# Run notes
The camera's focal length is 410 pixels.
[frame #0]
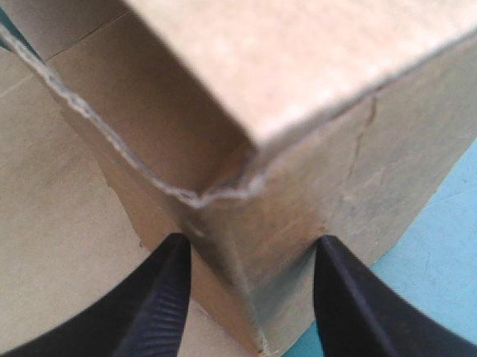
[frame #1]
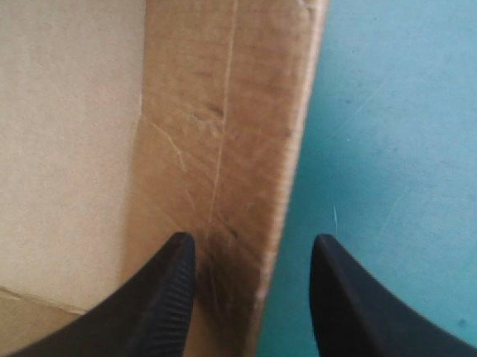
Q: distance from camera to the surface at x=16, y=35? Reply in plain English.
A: 20.6 cm or so.
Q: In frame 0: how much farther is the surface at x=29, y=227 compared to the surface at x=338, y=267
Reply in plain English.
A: Around 18.2 cm, I think.
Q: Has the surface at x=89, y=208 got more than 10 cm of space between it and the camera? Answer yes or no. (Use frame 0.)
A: Yes.
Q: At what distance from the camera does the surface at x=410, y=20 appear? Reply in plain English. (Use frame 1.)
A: Maybe 17.7 cm.
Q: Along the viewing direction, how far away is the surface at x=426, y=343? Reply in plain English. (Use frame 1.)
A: About 7.0 cm from the camera.
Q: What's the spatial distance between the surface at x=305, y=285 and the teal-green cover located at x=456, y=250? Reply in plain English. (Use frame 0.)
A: approx 12.9 cm
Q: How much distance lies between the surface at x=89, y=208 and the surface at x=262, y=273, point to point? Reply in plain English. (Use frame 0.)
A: 20.1 cm
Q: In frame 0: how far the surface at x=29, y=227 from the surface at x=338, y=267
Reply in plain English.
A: Close to 24.5 cm.
